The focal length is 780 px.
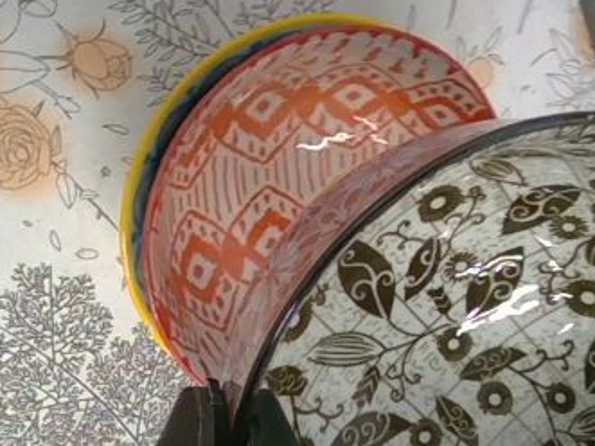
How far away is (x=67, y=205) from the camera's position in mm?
260

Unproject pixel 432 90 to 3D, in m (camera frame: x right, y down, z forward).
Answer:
(0.034, -0.033, 0.206)

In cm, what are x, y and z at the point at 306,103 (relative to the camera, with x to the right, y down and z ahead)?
(0.2, -2.8, 19.0)

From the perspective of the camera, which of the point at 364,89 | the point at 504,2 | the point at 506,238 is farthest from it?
the point at 504,2

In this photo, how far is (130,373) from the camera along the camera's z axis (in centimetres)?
29.0

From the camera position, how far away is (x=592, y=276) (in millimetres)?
176

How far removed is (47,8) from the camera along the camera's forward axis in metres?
0.240

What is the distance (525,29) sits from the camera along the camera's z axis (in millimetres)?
315

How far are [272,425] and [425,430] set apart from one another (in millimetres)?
80

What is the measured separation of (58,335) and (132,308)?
0.028 metres

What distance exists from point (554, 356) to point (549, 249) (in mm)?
28

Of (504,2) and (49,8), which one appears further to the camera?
(504,2)

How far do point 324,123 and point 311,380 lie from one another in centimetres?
6.1

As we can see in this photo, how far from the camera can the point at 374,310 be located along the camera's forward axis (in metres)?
0.179

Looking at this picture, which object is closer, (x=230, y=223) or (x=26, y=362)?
(x=230, y=223)

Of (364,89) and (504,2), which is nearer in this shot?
(364,89)

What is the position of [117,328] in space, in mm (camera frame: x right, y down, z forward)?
(-67, 39, 281)

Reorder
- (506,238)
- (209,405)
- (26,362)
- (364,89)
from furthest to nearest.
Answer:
(26,362), (364,89), (506,238), (209,405)

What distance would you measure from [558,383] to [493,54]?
0.165 metres

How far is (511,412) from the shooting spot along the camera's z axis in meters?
0.186

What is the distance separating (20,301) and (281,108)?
0.131 meters

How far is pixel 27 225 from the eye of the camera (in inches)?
10.11

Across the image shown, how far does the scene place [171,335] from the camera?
206 millimetres
